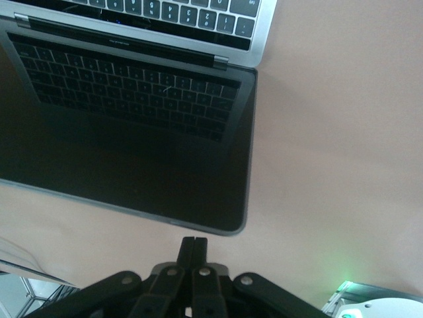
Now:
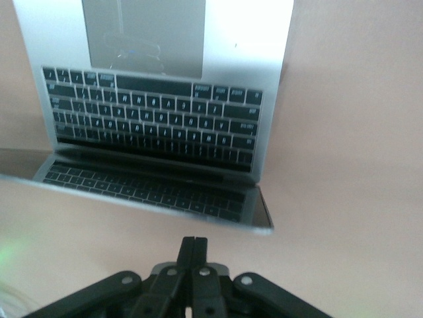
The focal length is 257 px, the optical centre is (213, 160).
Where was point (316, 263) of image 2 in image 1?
[310, 177]
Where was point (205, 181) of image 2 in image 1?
[192, 62]
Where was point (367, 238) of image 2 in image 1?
[371, 147]
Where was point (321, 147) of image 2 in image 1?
[339, 18]
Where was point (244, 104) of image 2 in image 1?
out of view
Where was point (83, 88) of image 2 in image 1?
out of view
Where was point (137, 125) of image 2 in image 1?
out of view
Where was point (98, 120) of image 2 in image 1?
out of view
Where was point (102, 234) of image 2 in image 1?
hidden
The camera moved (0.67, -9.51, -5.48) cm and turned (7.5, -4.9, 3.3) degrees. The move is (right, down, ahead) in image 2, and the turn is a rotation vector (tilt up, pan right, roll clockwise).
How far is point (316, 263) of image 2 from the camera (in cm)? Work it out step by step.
Same point in image 1: (310, 177)
Lens distortion: small
Without the rotation = (310, 177) rotated by (-7.5, 4.9, -3.3) degrees = (340, 206)
Disparity in y = 206 - 263 = -57 px
Pixels from centre = 206 - 160 = 46 px
Depth = (focal length * move down - pixels from centre * move ahead) / disparity = (257 * (-9.51) - 46 * (-5.48)) / (-57) = (-2444.07 - (-252.08)) / (-57) = -2191.99 / (-57) = 38.5 cm
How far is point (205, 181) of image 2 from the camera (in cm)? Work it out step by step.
Same point in image 1: (192, 62)
Lens distortion: small
Without the rotation = (192, 62) rotated by (-7.5, 4.9, -3.3) degrees = (210, 100)
Disparity in y = 100 - 181 = -81 px
Pixels from centre = 100 - 160 = -60 px
Depth = (focal length * move down - pixels from centre * move ahead) / disparity = (257 * (-9.51) - (-60) * (-5.48)) / (-81) = (-2444.07 - 328.8) / (-81) = -2772.87 / (-81) = 34.2 cm
